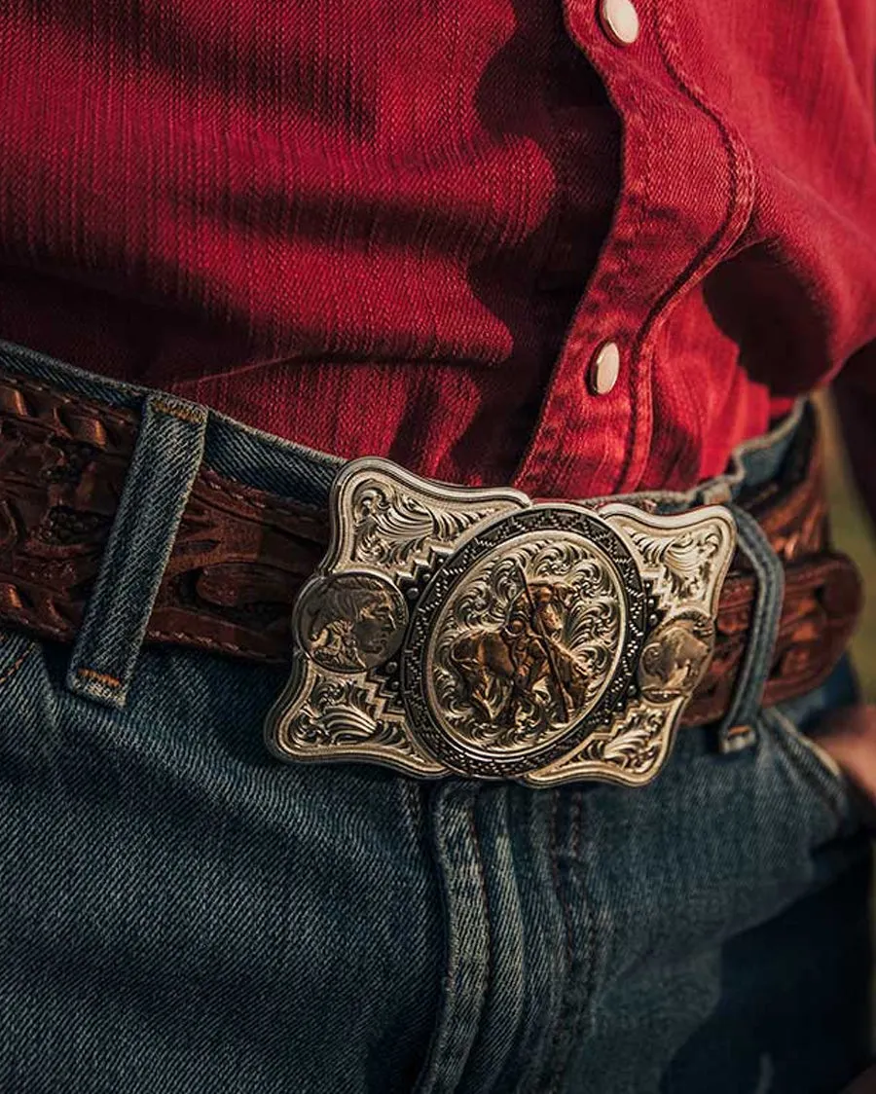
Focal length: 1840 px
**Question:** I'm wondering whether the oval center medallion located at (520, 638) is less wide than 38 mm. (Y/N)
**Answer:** N

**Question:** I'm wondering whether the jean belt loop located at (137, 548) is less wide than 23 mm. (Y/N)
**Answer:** Y

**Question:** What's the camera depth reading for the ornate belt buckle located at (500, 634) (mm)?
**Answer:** The camera is separated from the ornate belt buckle located at (500, 634) by 391 mm.

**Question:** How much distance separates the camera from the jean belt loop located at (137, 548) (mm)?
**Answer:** The distance between the lens and the jean belt loop located at (137, 548) is 371 mm.

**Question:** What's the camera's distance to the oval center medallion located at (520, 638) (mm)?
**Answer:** Along the camera's viewing axis, the oval center medallion located at (520, 638) is 393 mm out.

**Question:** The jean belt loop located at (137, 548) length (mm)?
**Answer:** From one end to the other, the jean belt loop located at (137, 548) is roughly 63 mm.

